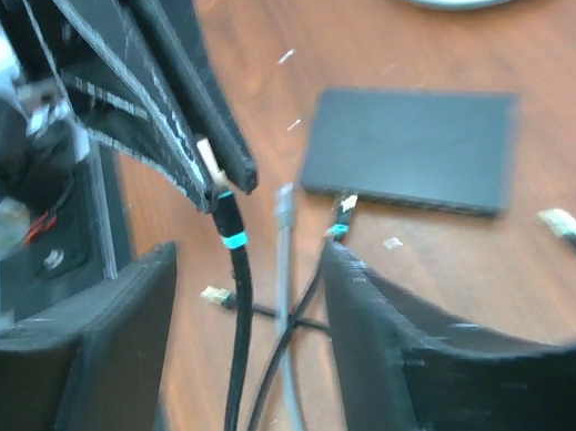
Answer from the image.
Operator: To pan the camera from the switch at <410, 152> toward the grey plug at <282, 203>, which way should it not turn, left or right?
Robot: right
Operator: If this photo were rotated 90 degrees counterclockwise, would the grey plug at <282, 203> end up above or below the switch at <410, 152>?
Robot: below
